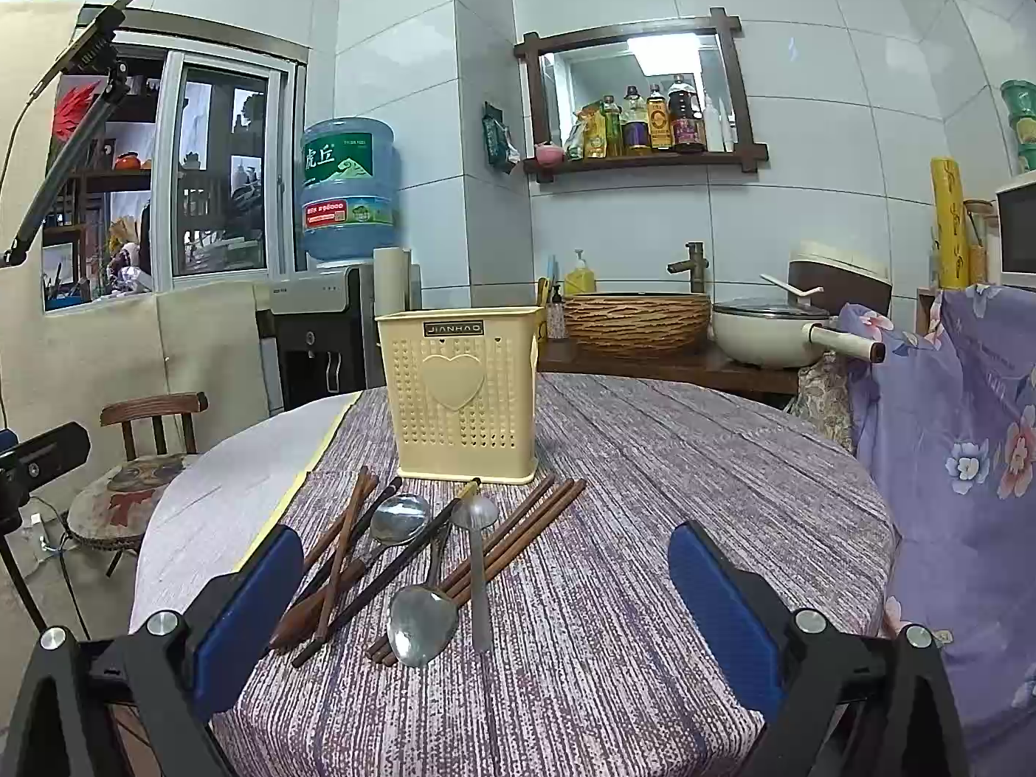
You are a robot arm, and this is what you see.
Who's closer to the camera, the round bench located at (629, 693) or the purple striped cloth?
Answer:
That's the round bench.
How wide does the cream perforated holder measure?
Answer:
Close to 13.5 cm.
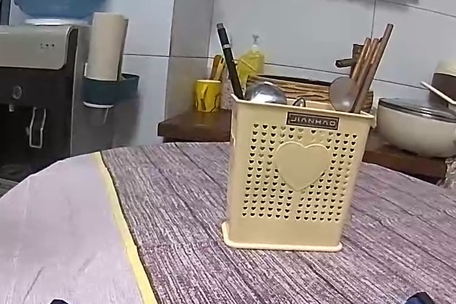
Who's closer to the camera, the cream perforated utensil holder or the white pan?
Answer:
That's the cream perforated utensil holder.
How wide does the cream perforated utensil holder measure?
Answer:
Close to 13.4 cm.
